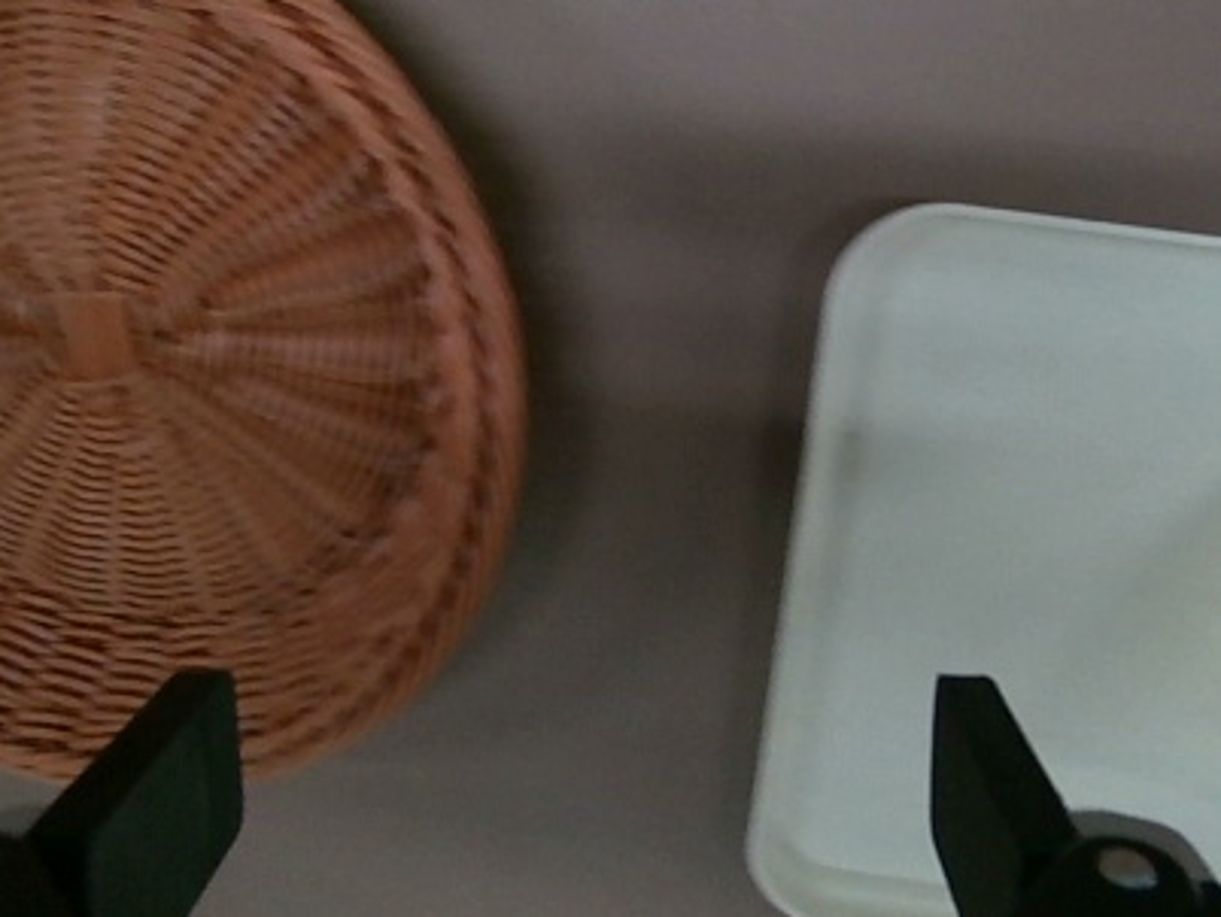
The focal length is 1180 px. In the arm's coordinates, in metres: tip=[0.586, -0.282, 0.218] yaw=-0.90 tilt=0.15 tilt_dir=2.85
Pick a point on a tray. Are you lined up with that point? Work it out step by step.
Tray: pixel (1037, 478)
Spot straight below the gripper: (724, 305)
Gap right in the image: about 0.100 m
Gap up in the image: about -0.055 m
Image right, in the arm's axes = (cos(yaw), sin(yaw)) = (cos(-0.90), sin(-0.90)) = (0.622, -0.783)
Image up, in the arm's axes = (-sin(yaw), cos(yaw)) = (0.783, 0.622)
Move = gap right * image right + gap up * image up = 0.100 * (0.622, -0.783) + (-0.055) * (0.783, 0.622) = (0.019, -0.113) m
New position = tip + move = (0.586, -0.282) + (0.019, -0.113) = (0.605, -0.395) m
Length of the move = sqrt(0.019^2 + (-0.113)^2) = 0.115 m
Lined up (within 0.02 m)? 0.115 >= 0.02, so no
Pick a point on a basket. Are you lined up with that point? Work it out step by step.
Basket: pixel (98, 332)
Spot straight below the gripper: (724, 305)
Gap right in the image: about -0.204 m
Gap up in the image: about -0.009 m
Image right, in the arm's axes = (cos(yaw), sin(yaw)) = (cos(-0.90), sin(-0.90)) = (0.622, -0.783)
Image up, in the arm's axes = (-sin(yaw), cos(yaw)) = (0.783, 0.622)
Move = gap right * image right + gap up * image up = -0.204 * (0.622, -0.783) + (-0.009) * (0.783, 0.622) = (-0.134, 0.154) m
New position = tip + move = (0.586, -0.282) + (-0.134, 0.154) = (0.452, -0.128) m
Length of the move = sqrt((-0.134)^2 + 0.154^2) = 0.204 m
Lined up (within 0.02 m)? 0.204 >= 0.02, so no
